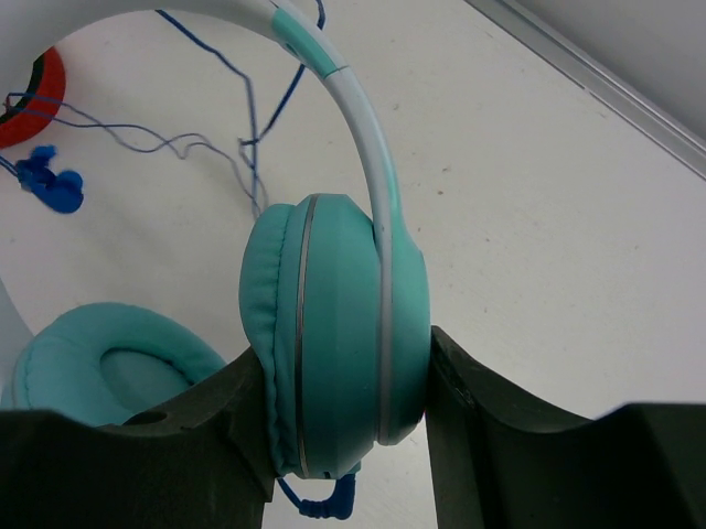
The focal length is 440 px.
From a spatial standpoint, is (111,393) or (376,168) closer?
(376,168)

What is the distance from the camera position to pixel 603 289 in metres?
0.453

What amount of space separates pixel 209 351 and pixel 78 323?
5.1 cm

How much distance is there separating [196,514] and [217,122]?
0.457 meters

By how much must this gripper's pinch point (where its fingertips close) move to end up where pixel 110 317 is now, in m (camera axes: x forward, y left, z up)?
(0.016, 0.093, 0.004)

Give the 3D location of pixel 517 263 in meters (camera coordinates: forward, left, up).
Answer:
(0.452, -0.167, 0.004)

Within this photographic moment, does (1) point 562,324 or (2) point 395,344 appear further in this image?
(1) point 562,324

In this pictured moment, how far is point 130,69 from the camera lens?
18.31 inches

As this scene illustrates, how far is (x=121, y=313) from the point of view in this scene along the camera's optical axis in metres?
0.169

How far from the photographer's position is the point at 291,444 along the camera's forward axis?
112 millimetres

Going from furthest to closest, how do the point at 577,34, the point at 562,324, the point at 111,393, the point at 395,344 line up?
the point at 577,34
the point at 562,324
the point at 111,393
the point at 395,344

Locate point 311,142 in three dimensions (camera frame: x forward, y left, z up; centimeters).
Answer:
(46.2, 5.0, 13.3)

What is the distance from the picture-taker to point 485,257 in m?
0.452

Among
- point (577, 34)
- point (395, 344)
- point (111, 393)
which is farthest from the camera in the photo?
point (577, 34)

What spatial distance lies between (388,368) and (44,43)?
0.492 feet

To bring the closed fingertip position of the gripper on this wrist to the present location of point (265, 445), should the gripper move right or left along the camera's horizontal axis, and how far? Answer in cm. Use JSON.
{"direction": "left", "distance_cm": 2.1}

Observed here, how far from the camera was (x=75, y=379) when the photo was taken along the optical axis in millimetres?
140

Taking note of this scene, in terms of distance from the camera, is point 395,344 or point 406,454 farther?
point 406,454

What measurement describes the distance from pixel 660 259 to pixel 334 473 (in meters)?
0.482

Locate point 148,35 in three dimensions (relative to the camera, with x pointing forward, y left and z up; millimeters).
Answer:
(473, 232, 256)

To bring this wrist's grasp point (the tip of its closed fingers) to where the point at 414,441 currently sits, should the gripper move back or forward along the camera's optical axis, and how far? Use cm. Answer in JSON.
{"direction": "forward", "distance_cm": 26.9}

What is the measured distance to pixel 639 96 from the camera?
50.7 cm

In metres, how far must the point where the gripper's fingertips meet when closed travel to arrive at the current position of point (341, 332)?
0.040

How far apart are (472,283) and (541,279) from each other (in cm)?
7.3

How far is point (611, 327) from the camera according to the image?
44.6 centimetres

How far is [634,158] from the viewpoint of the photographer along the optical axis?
481mm

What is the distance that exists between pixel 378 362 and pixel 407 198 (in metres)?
0.362
